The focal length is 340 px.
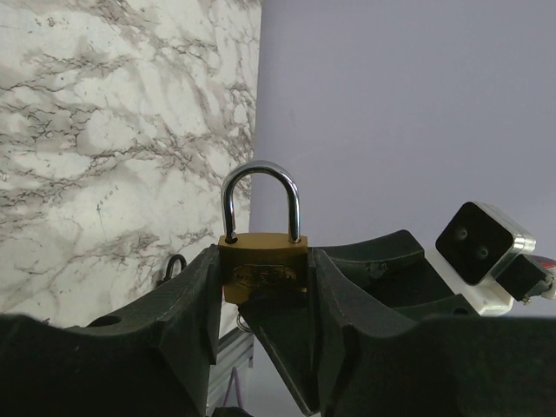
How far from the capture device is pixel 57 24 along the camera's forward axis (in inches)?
12.22

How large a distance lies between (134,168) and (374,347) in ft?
1.38

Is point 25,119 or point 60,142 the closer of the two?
point 25,119

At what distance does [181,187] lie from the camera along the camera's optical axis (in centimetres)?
50.4

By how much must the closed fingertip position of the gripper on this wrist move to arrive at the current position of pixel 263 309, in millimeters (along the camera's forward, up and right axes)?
(-7, -22, 0)

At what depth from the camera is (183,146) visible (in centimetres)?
50.5

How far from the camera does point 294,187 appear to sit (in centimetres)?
13.1

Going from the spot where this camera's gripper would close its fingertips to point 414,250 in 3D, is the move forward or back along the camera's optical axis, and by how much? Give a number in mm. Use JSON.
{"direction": "forward", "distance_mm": 58}

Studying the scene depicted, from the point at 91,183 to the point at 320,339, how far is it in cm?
34.3

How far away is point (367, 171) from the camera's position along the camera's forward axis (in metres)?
0.69

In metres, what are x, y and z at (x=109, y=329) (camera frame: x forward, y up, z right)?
(0.062, -0.022, -0.032)

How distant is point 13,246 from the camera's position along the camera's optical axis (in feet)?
0.94

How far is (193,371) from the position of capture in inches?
3.50

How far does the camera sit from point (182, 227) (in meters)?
0.52

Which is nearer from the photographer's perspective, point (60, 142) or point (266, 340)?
point (266, 340)

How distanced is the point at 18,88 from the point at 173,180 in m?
0.22

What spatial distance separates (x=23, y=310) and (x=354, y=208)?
562 millimetres

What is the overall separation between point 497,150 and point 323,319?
67.0cm

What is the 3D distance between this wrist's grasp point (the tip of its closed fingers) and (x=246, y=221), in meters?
0.58

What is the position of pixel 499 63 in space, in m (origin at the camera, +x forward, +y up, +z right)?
(0.616, 0.273, 0.399)

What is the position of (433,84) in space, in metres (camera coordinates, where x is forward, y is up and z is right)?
(0.653, 0.247, 0.294)

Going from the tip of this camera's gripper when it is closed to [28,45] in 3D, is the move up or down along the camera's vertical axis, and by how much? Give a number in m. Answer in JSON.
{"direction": "up", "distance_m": 0.162}

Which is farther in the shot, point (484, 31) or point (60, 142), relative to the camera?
point (484, 31)

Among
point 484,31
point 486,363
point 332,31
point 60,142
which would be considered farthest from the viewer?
point 332,31

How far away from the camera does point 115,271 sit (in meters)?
0.40

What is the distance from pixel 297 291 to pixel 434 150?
0.60 metres

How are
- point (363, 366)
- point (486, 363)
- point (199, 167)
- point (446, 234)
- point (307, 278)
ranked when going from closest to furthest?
point (486, 363)
point (363, 366)
point (307, 278)
point (446, 234)
point (199, 167)
